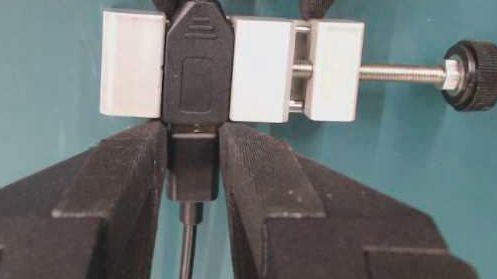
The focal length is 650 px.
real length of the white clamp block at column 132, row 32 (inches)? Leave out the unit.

1.0

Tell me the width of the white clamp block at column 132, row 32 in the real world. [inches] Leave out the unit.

0.6

